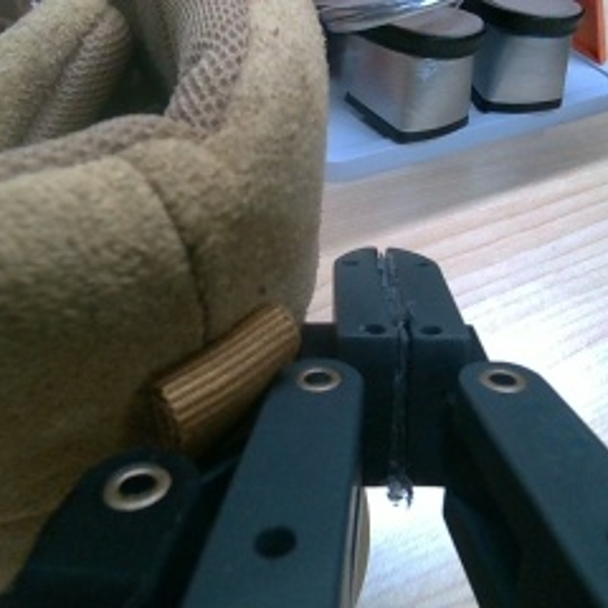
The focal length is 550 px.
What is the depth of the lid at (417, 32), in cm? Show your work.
Physical span ≈ 5.5 cm
Edge pixels: (363, 32), (482, 32)
Apparent span = 482 - 363 = 119 px
Depth = focal length * physical span / apparent span = 550 * 5.5 / 119 = 25.4 cm
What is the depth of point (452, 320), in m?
0.090
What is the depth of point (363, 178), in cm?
27.3
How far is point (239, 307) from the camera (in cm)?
7.7
